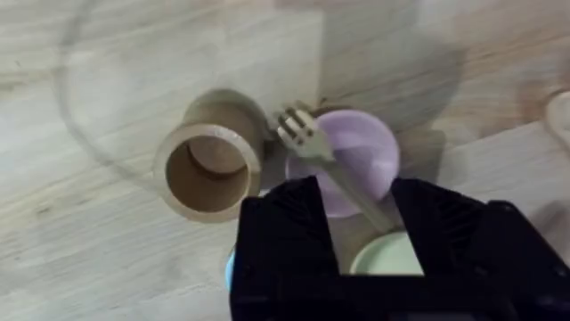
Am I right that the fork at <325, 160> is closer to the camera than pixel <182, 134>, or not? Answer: no
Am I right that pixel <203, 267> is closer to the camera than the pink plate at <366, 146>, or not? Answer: no
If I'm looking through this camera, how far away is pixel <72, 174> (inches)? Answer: 9.0 in from the camera.
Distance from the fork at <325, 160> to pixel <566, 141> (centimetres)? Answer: Around 17.9 cm.
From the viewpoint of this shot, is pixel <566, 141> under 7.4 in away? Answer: no
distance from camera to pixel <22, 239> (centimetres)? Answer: About 24.5 cm.
